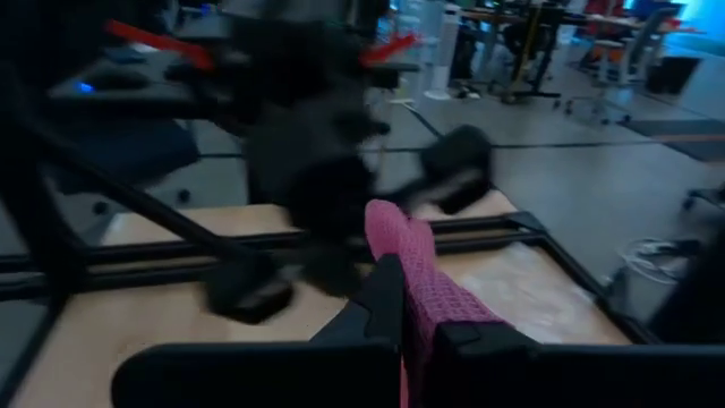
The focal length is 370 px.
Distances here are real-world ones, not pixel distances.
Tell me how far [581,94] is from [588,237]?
2.914 metres

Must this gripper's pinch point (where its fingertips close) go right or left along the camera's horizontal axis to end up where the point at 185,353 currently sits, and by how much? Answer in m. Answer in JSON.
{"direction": "left", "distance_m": 0.028}

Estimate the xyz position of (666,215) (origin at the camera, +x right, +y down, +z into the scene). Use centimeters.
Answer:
(201.6, 6.3, 244.5)

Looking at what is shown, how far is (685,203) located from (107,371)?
133.92 inches

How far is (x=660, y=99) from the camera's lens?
455.0 centimetres

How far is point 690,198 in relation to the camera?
2.621 meters

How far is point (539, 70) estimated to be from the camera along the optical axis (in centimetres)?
433.7

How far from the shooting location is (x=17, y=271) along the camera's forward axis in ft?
1.609

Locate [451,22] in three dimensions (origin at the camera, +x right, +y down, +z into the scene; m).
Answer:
(0.911, -1.963, 3.906)

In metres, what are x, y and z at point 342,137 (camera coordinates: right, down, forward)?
(-0.011, -0.034, 0.181)

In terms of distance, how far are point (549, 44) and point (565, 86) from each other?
621 mm

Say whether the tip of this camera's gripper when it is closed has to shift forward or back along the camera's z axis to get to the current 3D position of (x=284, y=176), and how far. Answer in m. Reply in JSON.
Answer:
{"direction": "forward", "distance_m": 0.069}

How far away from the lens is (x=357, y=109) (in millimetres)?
186

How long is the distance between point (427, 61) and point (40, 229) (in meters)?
4.204

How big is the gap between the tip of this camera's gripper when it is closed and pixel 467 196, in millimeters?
147

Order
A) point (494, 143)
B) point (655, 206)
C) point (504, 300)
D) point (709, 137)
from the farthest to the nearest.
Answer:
point (709, 137) → point (494, 143) → point (655, 206) → point (504, 300)

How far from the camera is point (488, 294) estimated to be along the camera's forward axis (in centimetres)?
54.4

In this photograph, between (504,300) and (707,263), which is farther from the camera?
(707,263)

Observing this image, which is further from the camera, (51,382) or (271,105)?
(51,382)

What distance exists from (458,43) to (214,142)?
3230 mm

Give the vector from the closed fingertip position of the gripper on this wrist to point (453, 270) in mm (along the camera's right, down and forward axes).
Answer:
(128, 82, 475)

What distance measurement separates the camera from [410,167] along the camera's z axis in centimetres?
279.6

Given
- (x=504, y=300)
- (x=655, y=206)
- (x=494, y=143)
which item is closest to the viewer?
(x=504, y=300)

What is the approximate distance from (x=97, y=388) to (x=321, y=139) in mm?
405

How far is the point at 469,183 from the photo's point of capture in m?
0.228

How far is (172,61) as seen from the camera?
0.932 metres

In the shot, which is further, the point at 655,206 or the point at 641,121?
the point at 641,121
